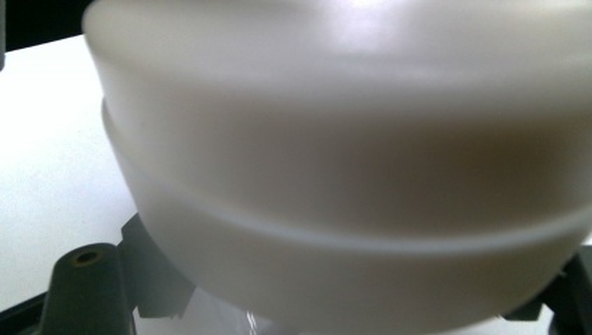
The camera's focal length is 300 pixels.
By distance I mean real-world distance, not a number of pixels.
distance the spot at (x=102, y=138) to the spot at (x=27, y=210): 6.8cm.
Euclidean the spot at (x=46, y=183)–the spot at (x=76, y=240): 5.6cm.
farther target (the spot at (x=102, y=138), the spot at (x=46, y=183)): The spot at (x=102, y=138).
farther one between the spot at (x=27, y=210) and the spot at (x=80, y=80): The spot at (x=80, y=80).
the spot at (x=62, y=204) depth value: 16.6cm.
